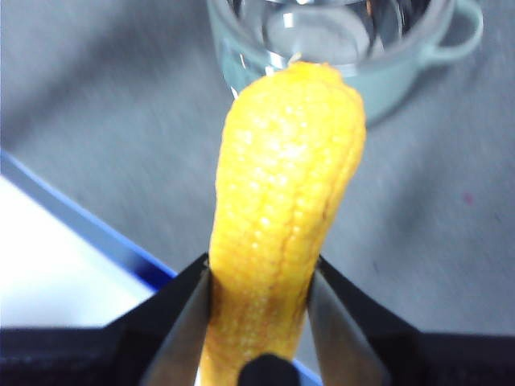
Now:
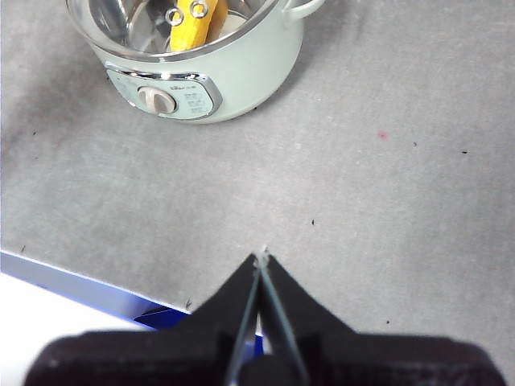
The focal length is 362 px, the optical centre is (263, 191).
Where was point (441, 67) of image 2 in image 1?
out of view
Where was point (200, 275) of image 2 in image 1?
hidden
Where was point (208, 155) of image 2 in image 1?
hidden
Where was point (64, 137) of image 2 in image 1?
[145, 95]
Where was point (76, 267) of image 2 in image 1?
[129, 233]
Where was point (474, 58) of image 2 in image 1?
out of view
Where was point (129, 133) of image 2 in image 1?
[211, 113]
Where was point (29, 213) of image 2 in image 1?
[93, 163]
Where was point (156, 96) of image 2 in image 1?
hidden
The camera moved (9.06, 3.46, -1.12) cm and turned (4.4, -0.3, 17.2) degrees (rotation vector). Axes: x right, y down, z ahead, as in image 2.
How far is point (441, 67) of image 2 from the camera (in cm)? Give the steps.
Match in image 1: out of view, so can't triangulate
Depth by eye: about 44.5 cm
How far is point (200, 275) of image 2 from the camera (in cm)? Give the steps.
Match in image 1: hidden, so can't triangulate
Depth by eye: about 40.2 cm
